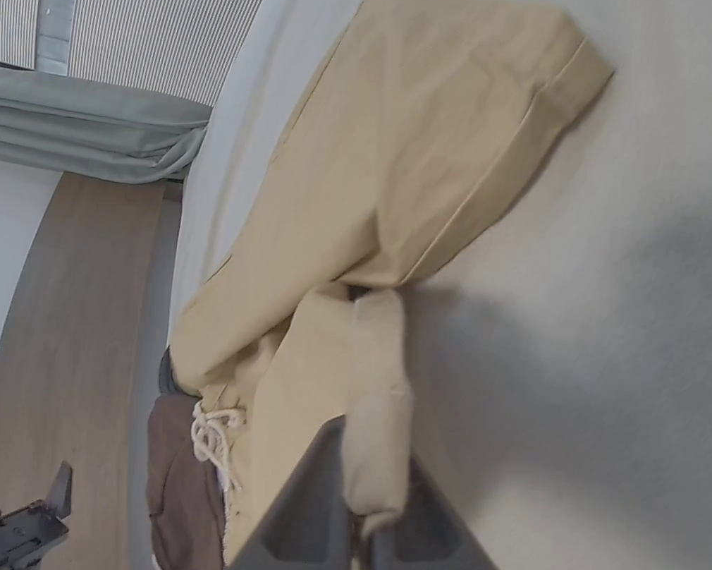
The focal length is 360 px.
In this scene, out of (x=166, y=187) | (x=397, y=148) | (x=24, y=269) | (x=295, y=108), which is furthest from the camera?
(x=166, y=187)

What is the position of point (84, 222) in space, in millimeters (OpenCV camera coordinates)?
(-894, -177, 1023)

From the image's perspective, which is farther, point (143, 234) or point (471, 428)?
point (143, 234)

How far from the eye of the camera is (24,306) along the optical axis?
2.691 feet

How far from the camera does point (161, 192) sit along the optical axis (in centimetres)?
121.9

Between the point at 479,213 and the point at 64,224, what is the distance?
132.0 centimetres

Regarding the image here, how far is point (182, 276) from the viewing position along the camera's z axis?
83.7 centimetres

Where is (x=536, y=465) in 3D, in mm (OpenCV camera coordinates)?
(55, 57, 102)

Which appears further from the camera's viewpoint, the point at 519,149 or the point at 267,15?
the point at 267,15

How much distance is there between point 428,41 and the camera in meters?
0.124

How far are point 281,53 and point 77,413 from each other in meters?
0.957

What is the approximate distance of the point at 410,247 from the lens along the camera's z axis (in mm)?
133

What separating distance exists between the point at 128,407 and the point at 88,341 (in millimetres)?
214

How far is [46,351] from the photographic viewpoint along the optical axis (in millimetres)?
806

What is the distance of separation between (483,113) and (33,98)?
1.367 meters

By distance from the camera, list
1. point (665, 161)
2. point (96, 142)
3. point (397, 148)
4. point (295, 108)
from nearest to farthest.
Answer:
point (665, 161), point (397, 148), point (295, 108), point (96, 142)

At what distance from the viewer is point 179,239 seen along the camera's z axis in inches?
43.19

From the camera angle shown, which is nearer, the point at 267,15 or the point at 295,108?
the point at 295,108

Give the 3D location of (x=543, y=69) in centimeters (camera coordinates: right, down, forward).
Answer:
(5.4, -5.9, 8.5)

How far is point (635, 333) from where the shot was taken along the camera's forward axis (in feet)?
0.270

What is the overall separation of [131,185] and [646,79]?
4.742 ft

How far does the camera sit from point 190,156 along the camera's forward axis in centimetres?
113.1

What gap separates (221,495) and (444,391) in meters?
0.375
